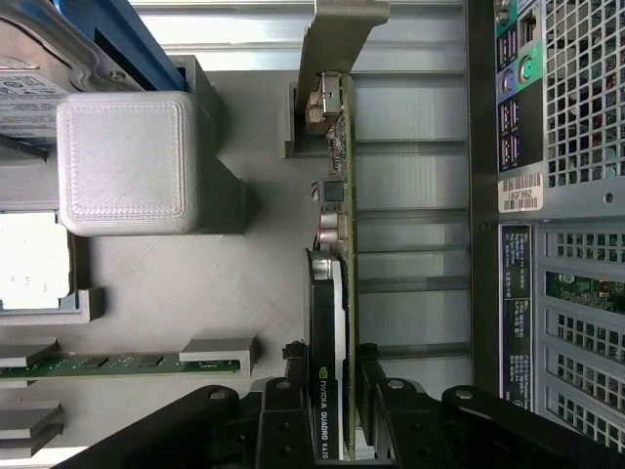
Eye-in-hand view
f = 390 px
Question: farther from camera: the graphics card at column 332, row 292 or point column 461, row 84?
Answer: point column 461, row 84

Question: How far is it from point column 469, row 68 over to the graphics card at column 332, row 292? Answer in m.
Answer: around 0.147 m

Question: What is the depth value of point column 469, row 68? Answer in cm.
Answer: around 20.3 cm

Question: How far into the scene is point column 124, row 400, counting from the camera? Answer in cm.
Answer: around 21.8 cm

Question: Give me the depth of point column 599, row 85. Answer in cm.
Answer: around 13.9 cm

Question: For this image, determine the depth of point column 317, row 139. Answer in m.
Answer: around 0.207 m

